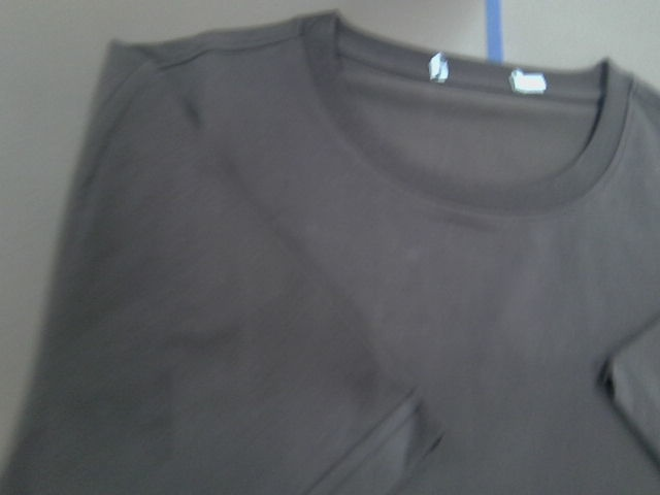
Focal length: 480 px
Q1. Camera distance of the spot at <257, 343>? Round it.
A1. Seen from the camera, the spot at <257, 343> lies at a depth of 21 centimetres.

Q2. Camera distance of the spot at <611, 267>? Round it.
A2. Seen from the camera, the spot at <611, 267> lies at a depth of 26 centimetres.

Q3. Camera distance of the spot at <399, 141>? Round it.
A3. Seen from the camera, the spot at <399, 141> lies at a depth of 26 centimetres.

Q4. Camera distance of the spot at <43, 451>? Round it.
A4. Seen from the camera, the spot at <43, 451> lies at a depth of 19 centimetres.

